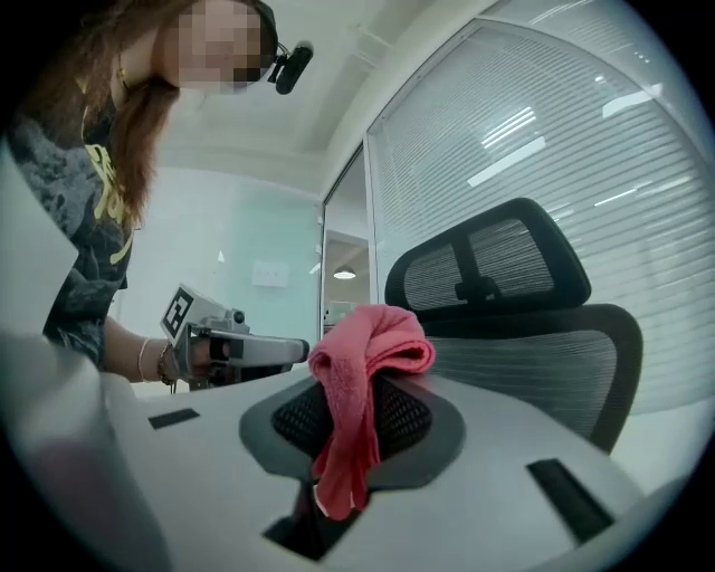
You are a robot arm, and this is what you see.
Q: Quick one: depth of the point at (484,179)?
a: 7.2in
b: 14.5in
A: b
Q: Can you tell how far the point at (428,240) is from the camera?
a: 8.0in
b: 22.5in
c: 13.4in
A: c
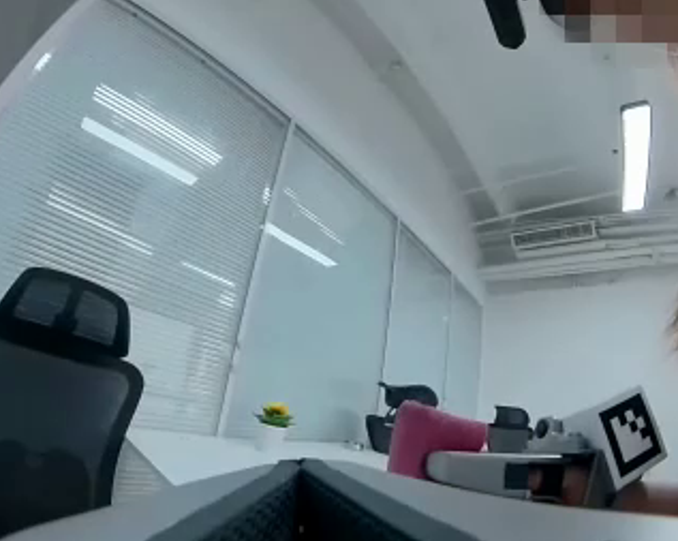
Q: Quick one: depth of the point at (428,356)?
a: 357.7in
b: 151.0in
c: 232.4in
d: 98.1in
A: d
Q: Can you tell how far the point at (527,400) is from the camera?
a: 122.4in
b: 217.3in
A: a
